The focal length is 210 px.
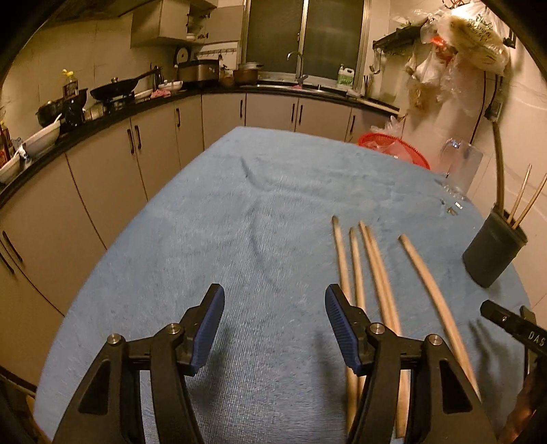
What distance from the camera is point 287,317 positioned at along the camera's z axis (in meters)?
0.153

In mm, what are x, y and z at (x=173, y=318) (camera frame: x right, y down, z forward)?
(-77, 65, 140)

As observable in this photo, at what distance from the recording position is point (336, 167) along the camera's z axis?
1.221ft

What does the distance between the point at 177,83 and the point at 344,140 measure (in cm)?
124.8

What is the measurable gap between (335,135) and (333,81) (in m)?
0.750

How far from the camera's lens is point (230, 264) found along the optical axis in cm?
18.6

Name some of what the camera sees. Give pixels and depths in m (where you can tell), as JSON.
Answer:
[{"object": "clear glass jug", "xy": [460, 167]}, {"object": "blue cloth", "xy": [239, 222], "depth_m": 0.230}, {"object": "red basket", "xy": [393, 147], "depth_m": 0.606}]

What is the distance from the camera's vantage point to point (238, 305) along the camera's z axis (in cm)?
15.6

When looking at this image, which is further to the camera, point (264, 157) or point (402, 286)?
point (264, 157)

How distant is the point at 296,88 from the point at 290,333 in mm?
1578

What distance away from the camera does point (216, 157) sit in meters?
0.355

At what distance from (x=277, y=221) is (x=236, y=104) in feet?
4.652

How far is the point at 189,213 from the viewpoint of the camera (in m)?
0.233

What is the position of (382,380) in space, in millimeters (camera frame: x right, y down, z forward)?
(35, 47, 48)

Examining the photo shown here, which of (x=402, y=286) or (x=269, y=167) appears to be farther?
(x=269, y=167)

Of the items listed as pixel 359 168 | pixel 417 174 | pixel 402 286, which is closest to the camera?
pixel 402 286

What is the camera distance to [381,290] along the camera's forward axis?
173 mm

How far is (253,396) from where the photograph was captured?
0.106 meters
